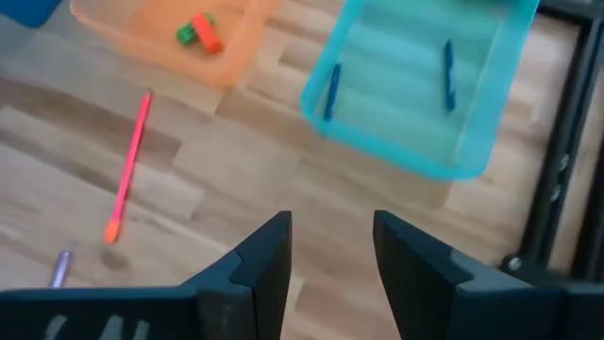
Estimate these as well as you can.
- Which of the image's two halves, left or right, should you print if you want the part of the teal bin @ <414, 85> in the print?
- right
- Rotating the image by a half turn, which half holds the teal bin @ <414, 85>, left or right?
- left
